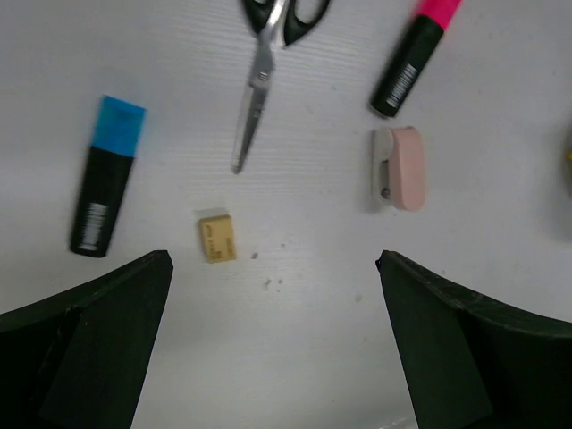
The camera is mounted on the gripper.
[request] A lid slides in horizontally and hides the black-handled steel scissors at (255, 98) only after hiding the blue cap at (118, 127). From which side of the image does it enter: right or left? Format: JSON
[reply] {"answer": "left"}
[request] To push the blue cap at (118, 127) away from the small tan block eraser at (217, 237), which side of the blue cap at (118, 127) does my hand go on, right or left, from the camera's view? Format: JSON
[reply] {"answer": "right"}
